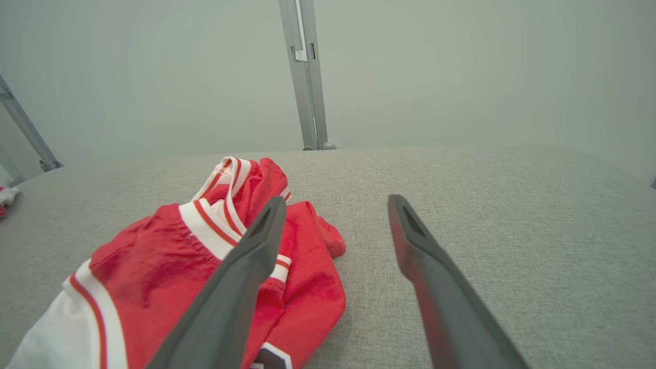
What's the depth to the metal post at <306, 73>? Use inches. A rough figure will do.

26 in

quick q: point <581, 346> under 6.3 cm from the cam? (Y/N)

N

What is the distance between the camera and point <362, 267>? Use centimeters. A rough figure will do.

22 cm

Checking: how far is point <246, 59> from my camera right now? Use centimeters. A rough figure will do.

65 cm

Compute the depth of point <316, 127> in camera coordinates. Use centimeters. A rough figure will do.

75 cm

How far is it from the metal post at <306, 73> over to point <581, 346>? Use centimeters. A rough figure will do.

67 cm

